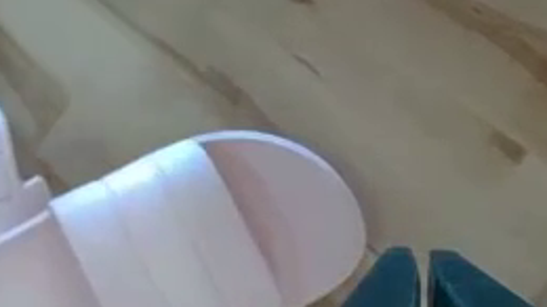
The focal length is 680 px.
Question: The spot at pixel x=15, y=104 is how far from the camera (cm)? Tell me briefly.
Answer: The spot at pixel x=15, y=104 sits about 46.4cm away.

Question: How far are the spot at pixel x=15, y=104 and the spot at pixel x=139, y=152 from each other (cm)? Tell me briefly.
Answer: Straight line: 10.1cm.

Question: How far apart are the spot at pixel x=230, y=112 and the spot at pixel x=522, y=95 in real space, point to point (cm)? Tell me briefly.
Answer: That's roughly 16.2cm.

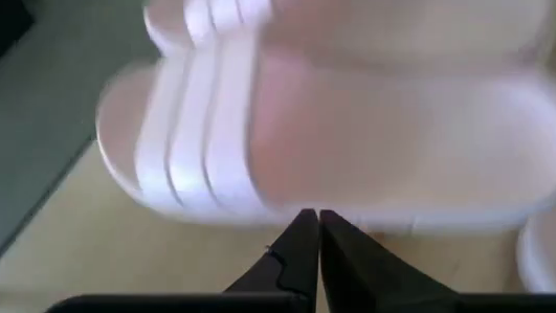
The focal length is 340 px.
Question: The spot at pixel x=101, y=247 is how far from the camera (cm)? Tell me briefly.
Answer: The spot at pixel x=101, y=247 sits about 34.4cm away.

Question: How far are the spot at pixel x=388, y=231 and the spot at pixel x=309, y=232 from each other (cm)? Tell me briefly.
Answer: Straight line: 22.6cm.

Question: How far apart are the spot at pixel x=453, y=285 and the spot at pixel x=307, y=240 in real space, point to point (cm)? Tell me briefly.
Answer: That's roughly 23.7cm.

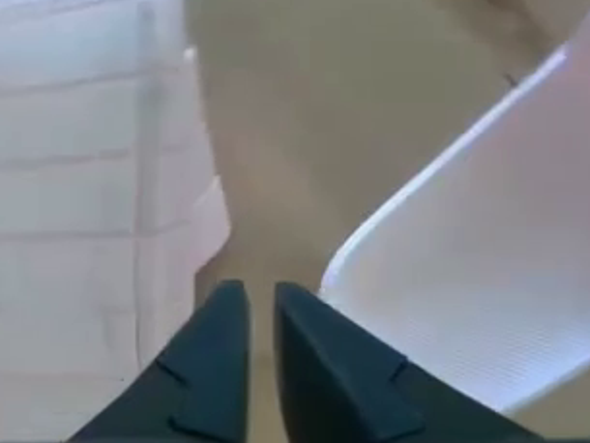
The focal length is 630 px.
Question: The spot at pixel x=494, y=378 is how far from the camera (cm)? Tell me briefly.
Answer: The spot at pixel x=494, y=378 sits about 23.3cm away.

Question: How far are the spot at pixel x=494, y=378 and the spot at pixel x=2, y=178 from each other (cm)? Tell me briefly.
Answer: Straight line: 18.3cm.

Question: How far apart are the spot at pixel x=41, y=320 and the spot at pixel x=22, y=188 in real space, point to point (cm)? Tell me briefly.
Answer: That's roughly 4.4cm.

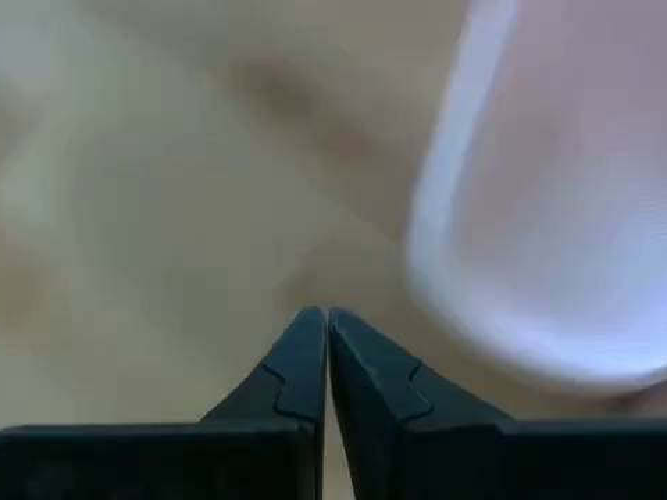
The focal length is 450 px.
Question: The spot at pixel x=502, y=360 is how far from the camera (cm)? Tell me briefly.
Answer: The spot at pixel x=502, y=360 sits about 14.6cm away.

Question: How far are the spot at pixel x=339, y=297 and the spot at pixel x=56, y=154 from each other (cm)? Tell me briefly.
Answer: Straight line: 13.2cm.

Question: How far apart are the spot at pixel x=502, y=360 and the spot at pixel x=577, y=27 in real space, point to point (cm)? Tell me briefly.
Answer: That's roughly 11.1cm.

